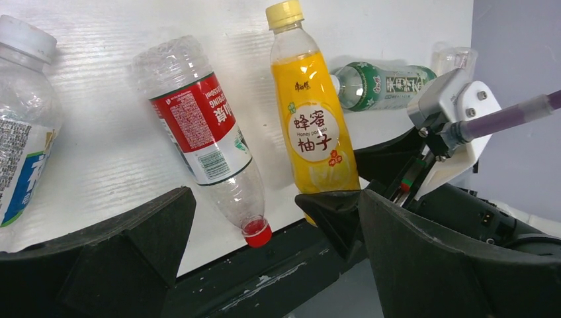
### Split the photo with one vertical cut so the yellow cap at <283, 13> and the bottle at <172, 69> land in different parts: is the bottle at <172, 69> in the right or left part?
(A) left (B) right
(A) left

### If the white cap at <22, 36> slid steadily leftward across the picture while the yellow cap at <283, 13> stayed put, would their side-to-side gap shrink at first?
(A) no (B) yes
(A) no

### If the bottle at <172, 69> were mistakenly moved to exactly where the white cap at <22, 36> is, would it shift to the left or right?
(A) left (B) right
(A) left

